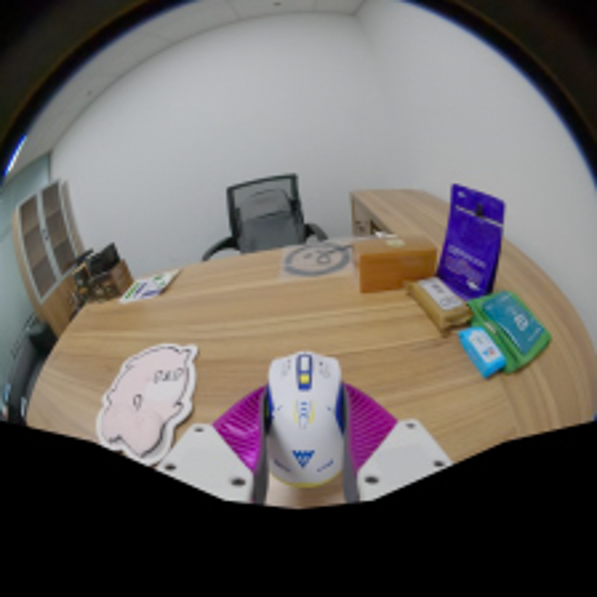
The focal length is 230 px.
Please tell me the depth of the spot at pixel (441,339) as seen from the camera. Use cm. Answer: 28.6 cm.
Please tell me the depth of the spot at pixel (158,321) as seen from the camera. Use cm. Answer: 44.6 cm.
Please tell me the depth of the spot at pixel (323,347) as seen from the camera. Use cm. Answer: 32.0 cm.
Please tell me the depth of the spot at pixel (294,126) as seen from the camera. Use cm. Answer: 122.3 cm.
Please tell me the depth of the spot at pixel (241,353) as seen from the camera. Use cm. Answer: 33.7 cm.
